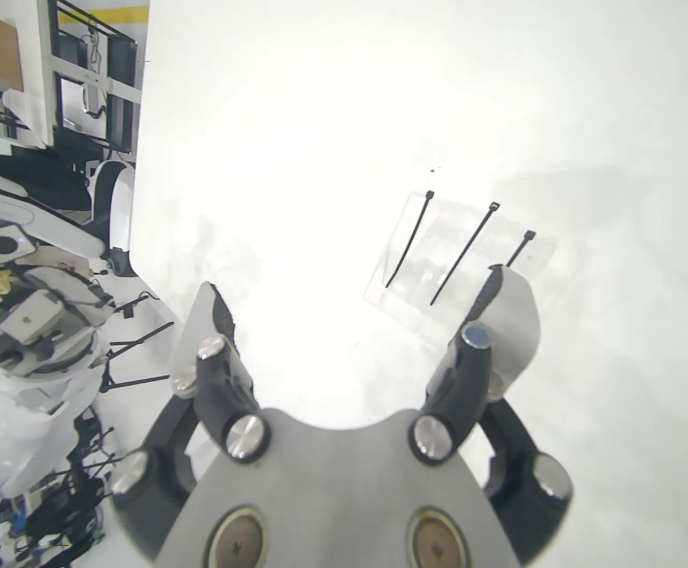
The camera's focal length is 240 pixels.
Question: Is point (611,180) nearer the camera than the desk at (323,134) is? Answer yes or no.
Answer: Yes.

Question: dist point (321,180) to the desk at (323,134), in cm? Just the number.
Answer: 4.7

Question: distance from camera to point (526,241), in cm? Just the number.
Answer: 17.1

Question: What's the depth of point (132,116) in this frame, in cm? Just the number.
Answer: 168.8

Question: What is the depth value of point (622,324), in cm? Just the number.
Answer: 15.4

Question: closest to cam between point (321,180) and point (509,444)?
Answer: point (509,444)

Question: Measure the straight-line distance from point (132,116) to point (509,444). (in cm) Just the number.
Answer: 257.3

